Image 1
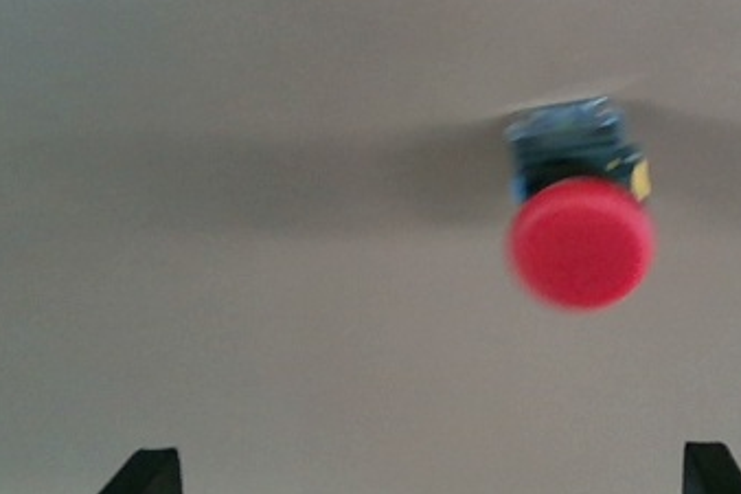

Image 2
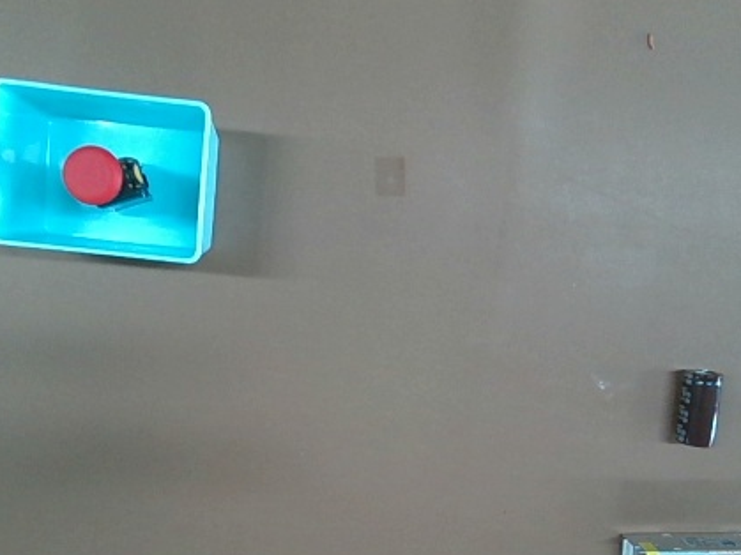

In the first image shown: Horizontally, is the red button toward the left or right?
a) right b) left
a) right
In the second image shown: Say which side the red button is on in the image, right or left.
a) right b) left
b) left
